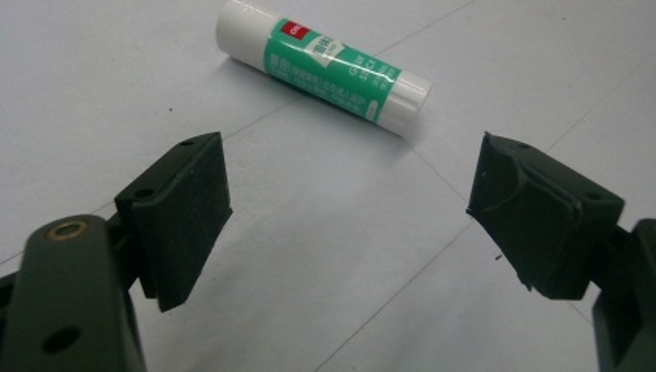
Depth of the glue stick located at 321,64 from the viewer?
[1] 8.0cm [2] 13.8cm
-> [2]
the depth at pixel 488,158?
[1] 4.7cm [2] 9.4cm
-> [2]
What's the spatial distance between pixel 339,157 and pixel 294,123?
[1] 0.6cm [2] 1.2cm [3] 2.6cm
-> [3]
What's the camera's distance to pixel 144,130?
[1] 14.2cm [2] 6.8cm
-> [1]
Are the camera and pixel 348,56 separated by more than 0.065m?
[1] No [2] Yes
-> [2]
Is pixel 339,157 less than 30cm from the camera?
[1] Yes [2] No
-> [1]
